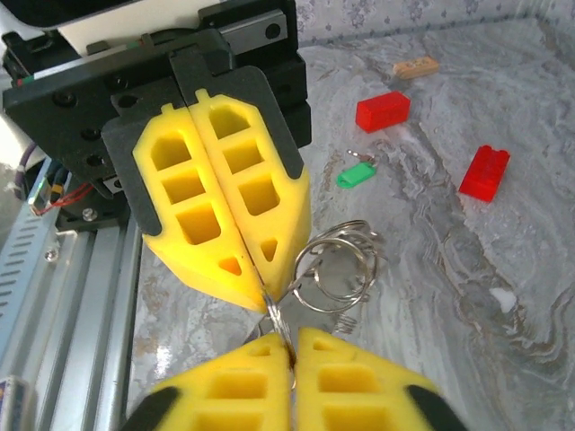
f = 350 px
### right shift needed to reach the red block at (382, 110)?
yes

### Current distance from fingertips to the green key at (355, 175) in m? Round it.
approx. 0.30 m

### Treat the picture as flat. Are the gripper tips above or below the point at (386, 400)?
above

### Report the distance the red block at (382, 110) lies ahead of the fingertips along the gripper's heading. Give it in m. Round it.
approx. 0.36 m

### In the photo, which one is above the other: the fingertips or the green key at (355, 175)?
the green key at (355, 175)

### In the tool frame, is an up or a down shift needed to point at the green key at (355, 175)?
down

